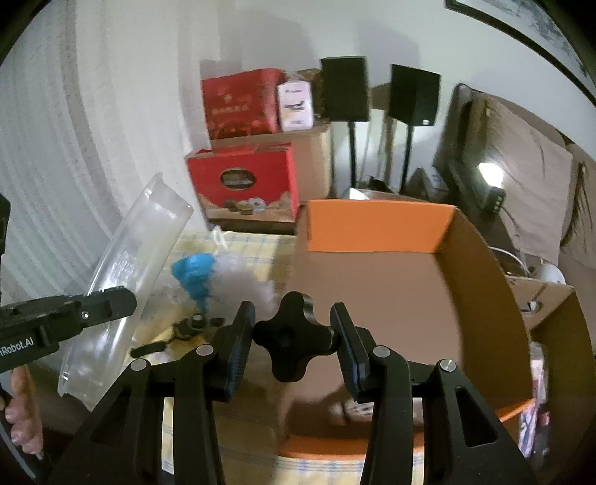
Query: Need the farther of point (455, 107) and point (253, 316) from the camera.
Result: Point (455, 107)
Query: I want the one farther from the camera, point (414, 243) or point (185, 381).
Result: Point (414, 243)
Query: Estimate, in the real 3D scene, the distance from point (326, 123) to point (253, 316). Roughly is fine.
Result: Approximately 73 cm
